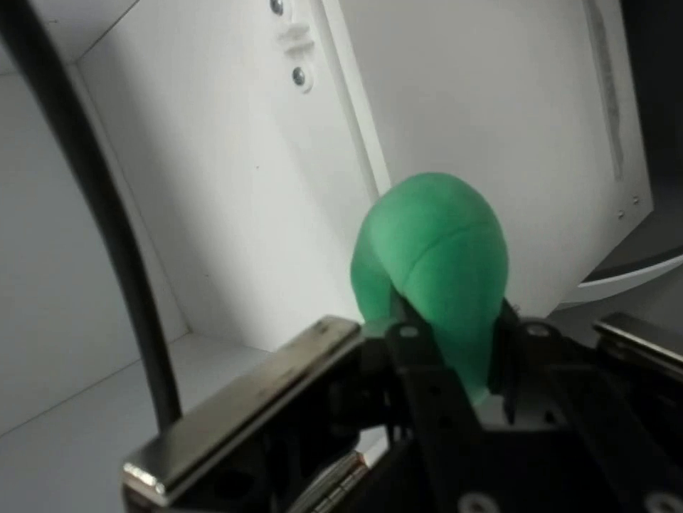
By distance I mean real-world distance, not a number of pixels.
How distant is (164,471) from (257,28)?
0.697ft

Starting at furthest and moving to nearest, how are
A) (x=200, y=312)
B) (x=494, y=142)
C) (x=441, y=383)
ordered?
1. (x=200, y=312)
2. (x=494, y=142)
3. (x=441, y=383)

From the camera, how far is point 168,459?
0.285ft

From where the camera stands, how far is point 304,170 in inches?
10.30

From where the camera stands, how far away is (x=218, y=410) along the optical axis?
9.8 centimetres

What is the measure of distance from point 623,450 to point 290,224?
0.226 m

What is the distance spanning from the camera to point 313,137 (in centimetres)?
24.7

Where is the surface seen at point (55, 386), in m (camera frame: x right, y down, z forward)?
(-0.214, 0.098, 0.399)

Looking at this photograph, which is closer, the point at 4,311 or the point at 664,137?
the point at 4,311

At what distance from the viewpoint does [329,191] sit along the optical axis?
0.255 m

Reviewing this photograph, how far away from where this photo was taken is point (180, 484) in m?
0.081

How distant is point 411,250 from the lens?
139 mm

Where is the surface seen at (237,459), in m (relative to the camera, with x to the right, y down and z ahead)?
(-0.017, 0.034, 0.087)

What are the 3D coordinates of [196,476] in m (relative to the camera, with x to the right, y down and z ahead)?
(-0.023, 0.035, 0.083)

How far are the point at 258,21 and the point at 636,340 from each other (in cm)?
20.7

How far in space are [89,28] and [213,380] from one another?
242mm

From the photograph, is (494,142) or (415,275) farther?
(494,142)

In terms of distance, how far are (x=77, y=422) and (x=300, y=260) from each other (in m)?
0.208

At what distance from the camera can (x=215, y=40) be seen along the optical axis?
270 mm

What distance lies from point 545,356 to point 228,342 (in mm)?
323

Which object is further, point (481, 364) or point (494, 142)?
point (494, 142)

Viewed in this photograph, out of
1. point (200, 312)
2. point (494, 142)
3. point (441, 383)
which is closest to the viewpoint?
point (441, 383)

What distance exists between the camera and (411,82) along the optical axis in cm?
24.0
